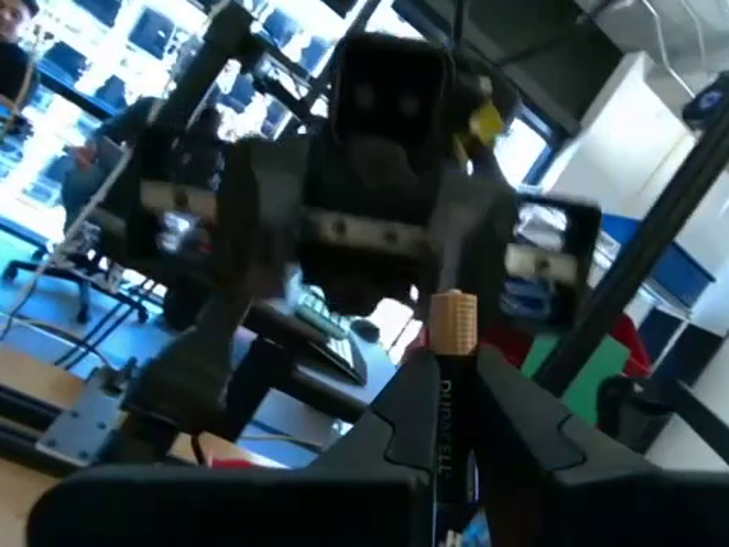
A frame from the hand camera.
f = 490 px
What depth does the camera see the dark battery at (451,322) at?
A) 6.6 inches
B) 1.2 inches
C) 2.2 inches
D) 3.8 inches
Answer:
D) 3.8 inches
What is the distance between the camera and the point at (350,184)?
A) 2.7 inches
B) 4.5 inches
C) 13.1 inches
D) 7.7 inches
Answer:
D) 7.7 inches
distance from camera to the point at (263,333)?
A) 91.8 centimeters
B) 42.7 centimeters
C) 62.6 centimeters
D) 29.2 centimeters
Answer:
A) 91.8 centimeters
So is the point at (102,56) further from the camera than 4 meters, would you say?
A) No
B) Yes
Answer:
A) No
